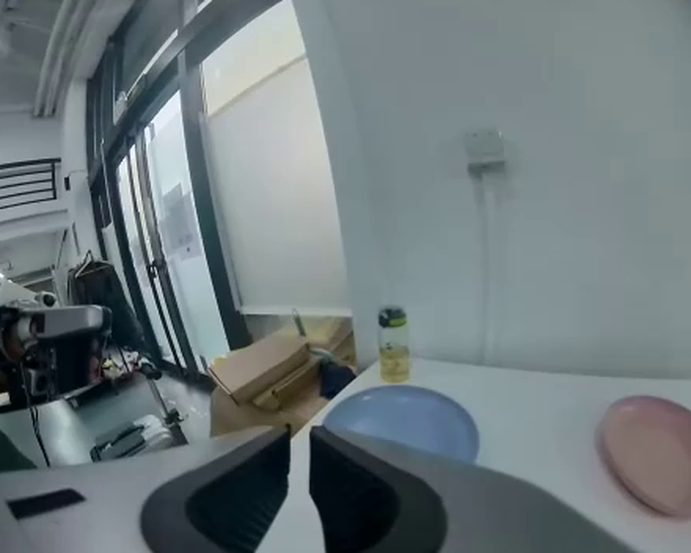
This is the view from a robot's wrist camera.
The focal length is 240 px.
- Is it pixel [360, 107] or the blue plate at [405, 423] that's closer to the camera? Use a full sentence.
- Of pixel [360, 107] and the blue plate at [405, 423], nearest the camera position is the blue plate at [405, 423].
- Is it pixel [104, 146] or pixel [393, 137] that's closer to the camera? Use a full sentence.
- Of pixel [104, 146] and pixel [393, 137], nearest the camera position is pixel [393, 137].
- Is it pixel [239, 291] or pixel [283, 528] that's closer to the camera? Use a full sentence.
- Of pixel [239, 291] and pixel [283, 528], nearest the camera position is pixel [283, 528].
- the camera and pixel [475, 209] more than 0.7 metres apart? Yes or no?
- no
